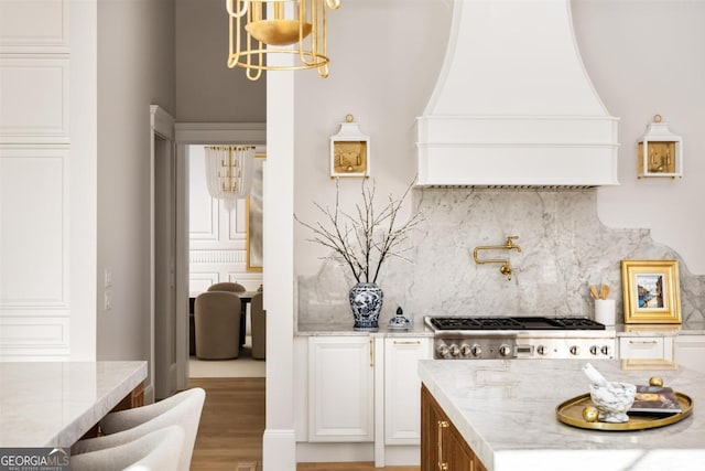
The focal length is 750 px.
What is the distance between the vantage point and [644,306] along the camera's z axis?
17.1ft

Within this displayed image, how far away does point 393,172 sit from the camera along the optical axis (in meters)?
5.27

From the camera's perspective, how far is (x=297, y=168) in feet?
17.2

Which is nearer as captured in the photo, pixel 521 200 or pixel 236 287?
pixel 521 200

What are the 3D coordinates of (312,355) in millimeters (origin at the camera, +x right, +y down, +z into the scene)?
(-251, 750, 4684)

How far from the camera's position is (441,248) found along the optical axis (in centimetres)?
526

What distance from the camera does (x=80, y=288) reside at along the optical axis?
4129mm

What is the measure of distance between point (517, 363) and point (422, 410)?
0.46 meters

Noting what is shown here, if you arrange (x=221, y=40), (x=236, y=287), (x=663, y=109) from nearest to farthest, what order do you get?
(x=663, y=109), (x=221, y=40), (x=236, y=287)

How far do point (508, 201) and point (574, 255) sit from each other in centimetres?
61

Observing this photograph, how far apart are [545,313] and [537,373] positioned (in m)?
2.50

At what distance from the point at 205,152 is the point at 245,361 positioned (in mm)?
3557

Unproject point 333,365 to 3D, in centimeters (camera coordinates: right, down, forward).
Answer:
(-12, 81, 469)

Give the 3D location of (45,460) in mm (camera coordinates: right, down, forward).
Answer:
(-755, 553, 1847)

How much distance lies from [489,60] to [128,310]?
2.86 m

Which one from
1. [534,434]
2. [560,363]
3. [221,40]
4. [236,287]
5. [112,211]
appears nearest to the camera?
[534,434]

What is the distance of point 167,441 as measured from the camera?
1.91 meters

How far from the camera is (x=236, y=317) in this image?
8477mm

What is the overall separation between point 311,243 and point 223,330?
357 centimetres

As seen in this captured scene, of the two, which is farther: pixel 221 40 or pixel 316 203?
pixel 221 40

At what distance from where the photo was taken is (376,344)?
4652mm

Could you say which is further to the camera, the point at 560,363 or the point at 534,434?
the point at 560,363

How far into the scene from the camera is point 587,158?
4781 millimetres
